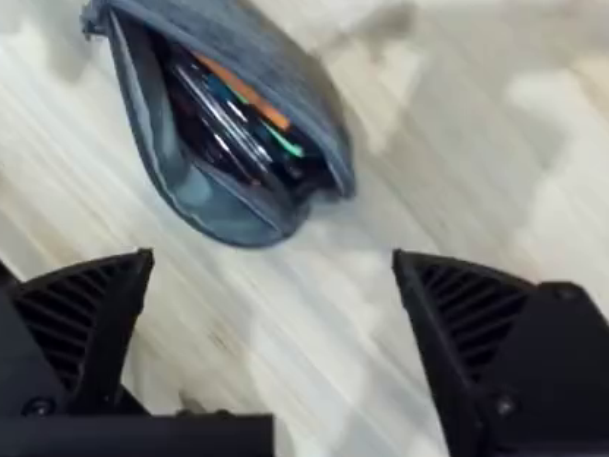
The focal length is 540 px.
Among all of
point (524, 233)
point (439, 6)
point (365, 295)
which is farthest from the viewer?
point (365, 295)

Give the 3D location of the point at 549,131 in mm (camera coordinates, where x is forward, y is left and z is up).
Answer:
(372, -165, 66)

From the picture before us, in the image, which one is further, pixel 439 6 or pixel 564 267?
pixel 564 267

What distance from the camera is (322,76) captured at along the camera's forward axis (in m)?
0.380

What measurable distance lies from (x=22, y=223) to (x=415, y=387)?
37.1 centimetres

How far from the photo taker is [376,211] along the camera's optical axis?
16.20 inches

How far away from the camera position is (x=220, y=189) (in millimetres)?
360

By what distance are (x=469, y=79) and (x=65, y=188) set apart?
1.083 feet

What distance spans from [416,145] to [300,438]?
0.949ft

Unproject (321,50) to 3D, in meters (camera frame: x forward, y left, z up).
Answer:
(0.374, -0.011, 0.124)

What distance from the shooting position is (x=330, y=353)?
0.463 metres

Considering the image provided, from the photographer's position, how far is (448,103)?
37.5cm

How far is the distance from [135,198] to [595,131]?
0.342m

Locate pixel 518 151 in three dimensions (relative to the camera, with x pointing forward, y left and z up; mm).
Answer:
(380, -147, 53)

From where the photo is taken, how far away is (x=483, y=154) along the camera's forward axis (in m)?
0.384

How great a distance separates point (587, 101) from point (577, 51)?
0.109 ft

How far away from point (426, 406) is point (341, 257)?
0.502 ft

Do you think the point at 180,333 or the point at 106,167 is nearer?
the point at 106,167

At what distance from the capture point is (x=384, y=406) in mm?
474

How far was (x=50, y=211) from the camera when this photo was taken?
0.454 m

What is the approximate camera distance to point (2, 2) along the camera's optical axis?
0.394 m

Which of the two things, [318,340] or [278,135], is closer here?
[278,135]

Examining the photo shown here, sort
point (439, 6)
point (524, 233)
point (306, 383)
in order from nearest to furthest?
point (439, 6) < point (524, 233) < point (306, 383)
